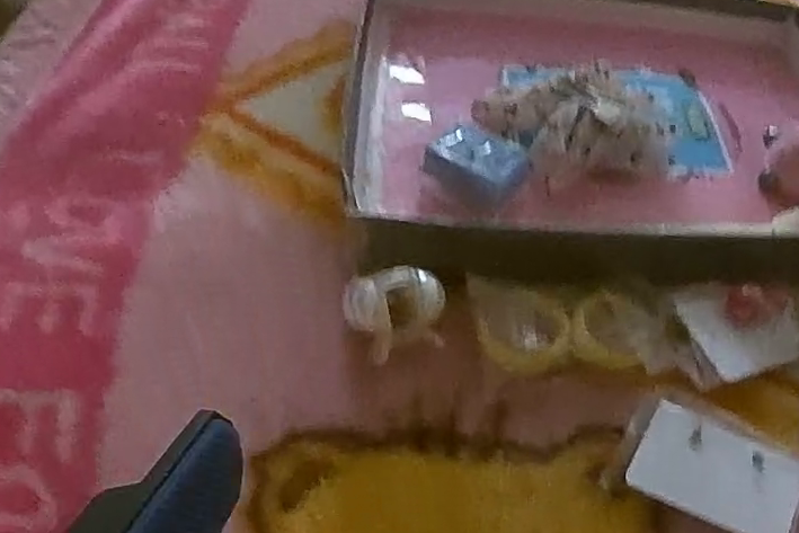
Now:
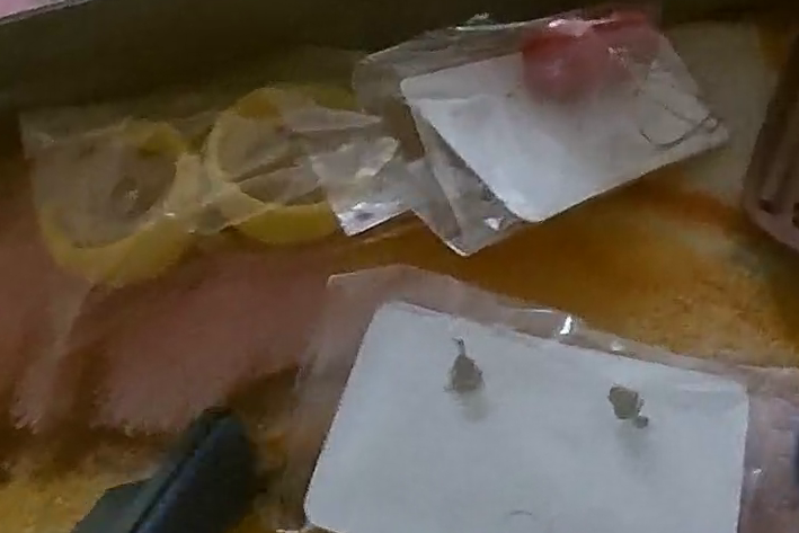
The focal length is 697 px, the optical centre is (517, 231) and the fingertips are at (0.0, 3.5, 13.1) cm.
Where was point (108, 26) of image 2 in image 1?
[525, 242]
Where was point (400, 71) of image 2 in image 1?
[676, 302]
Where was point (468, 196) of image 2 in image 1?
[704, 365]
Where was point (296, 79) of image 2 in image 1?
[618, 291]
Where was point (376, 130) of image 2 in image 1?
[661, 326]
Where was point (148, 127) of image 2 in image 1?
[544, 300]
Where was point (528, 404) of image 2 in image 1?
[718, 453]
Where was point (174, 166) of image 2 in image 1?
[559, 324]
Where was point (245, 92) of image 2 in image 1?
[592, 292]
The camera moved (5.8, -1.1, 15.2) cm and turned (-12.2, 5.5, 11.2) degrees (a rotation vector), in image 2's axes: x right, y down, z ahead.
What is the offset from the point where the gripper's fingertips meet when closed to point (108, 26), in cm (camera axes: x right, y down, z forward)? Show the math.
In image 1: (525, 242)
Lens distortion: too large to triangulate
Estimated depth ≈ 11.7 cm
Right of the camera ≈ -8.1 cm
Down from the camera ≈ -4.1 cm
From the fingertips = (right, down, depth) - fingertips = (-8.1, -4.1, 11.7) - (0.0, 3.5, 13.1) = (-8.1, -7.6, -1.4) cm
Would the fingertips close on that exact spot? no
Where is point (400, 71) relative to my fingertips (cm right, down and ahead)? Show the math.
In image 1: (676, 302)
Lens distortion: small
Without the rotation = (676, 302) rotated by (12.2, -5.5, -11.2) degrees = (604, 128)
Shift in x = 604 - 400 = 204 px
Pixels from centre = 604 - 517 = 87 px
Depth = (focal length · move right - pixels from centre · move ahead) / shift = (697 · 5.8 - 87 · 15.2) / 204 = (4042.6 - 1322.4) / 204 = 2720.2 / 204 = 13.3 cm
Right of the camera = (x - centre x) · depth / focal length = (400 - 517) · 13.3 / 697 = -2.2 cm
Down from the camera = (y - centre y) · depth / focal length = (71 - 231) · 13.3 / 697 = -3.1 cm
From the fingertips = (right, down, depth) - fingertips = (-2.2, -3.1, 13.3) - (0.0, 3.5, 13.1) = (-2.2, -6.6, 0.2) cm
Would the fingertips close on that exact spot? no
